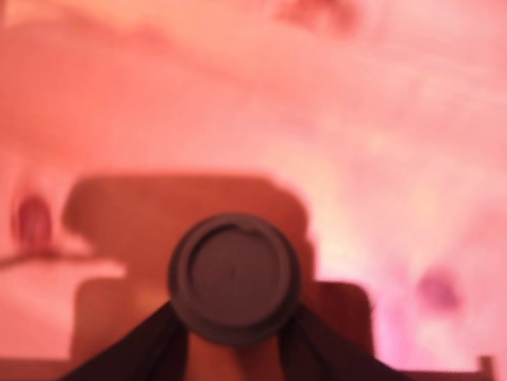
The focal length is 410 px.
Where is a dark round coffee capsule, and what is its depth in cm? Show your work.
Position in the image: (235, 269)
Endpoints: (234, 213), (234, 344)
Apparent size = 344 − 213 = 131 px
Real size ≈ 3.4 cm
Distance = focal length × real size / apparent size = 410 × 3.4 / 131 = 10.6 cm
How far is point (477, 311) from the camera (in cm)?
13.8
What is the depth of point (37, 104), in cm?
17.1
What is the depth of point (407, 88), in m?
0.16
